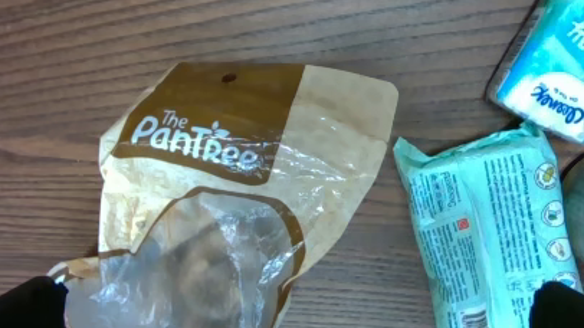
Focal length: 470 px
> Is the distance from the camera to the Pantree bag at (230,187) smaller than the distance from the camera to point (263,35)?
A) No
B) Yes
B
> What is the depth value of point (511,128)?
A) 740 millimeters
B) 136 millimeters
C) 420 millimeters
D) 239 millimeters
D
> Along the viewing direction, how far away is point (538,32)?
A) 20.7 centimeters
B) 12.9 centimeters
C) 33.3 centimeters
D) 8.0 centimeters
A
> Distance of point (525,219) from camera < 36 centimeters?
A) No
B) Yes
B
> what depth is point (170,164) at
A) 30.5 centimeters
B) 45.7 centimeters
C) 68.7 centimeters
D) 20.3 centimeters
D
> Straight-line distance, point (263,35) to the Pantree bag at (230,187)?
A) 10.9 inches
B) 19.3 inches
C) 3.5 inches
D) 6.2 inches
C
